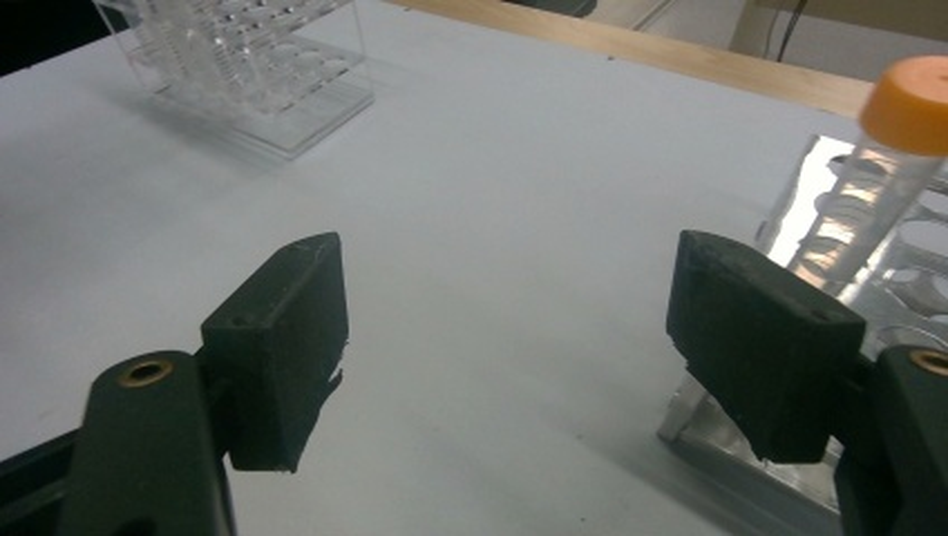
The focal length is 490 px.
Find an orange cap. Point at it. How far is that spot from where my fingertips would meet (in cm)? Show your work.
Where the fingertips would meet: pixel (511, 296), depth ~ 11.2 cm
Orange cap: pixel (904, 117), depth ~ 9.5 cm
Ahead = object depth - fingertip depth = 9.5 - 11.2 = -1.7 cm
Right of the fingertips ~ 7.6 cm
Down from the fingertips ~ -3.6 cm
Straight-line distance = sqrt(ahead**2 + right**2 + down**2) = sqrt((-1.7)**2 + 7.6**2 + (-3.6)**2) = 8.6 cm
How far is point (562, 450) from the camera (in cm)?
17.7
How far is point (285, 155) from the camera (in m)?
0.305
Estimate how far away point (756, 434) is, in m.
0.079
